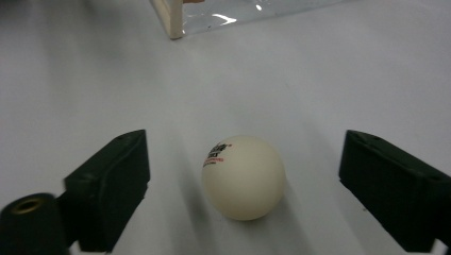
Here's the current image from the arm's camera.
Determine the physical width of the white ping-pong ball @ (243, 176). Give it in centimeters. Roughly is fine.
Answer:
~4 centimeters
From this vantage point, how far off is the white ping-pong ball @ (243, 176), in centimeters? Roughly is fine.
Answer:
~9 centimeters
